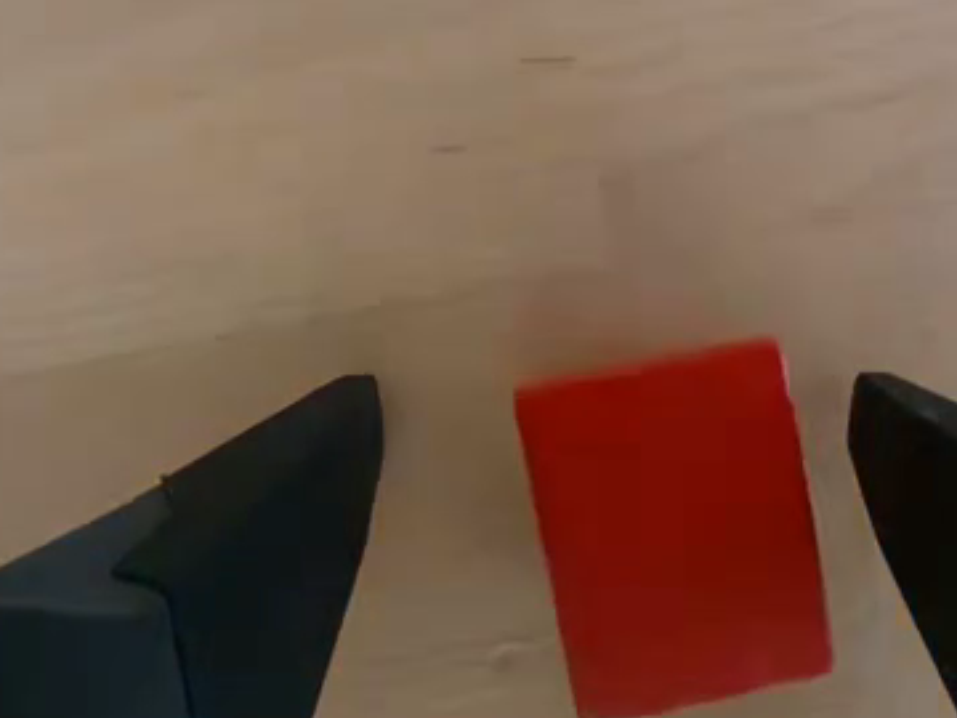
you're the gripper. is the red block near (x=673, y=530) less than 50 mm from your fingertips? yes
